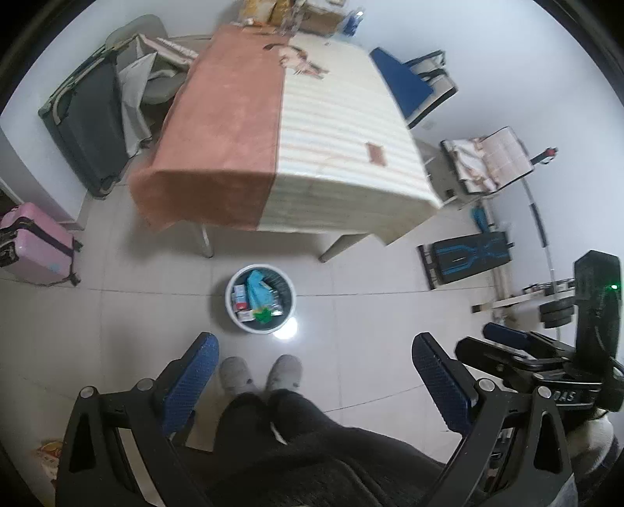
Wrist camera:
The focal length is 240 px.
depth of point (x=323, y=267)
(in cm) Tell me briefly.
122.7 cm, roughly.
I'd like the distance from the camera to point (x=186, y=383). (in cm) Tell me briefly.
Roughly 8.3 cm.
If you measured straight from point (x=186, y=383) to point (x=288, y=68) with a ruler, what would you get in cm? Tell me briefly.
approx 83.7 cm
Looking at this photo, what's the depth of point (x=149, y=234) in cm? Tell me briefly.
The camera is 96.6 cm from point (x=149, y=234).
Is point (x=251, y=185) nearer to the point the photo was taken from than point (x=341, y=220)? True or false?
True.
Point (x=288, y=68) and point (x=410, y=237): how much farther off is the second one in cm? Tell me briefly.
Something like 94.6 cm.
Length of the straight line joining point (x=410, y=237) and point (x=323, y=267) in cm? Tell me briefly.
Roughly 70.0 cm in a straight line.
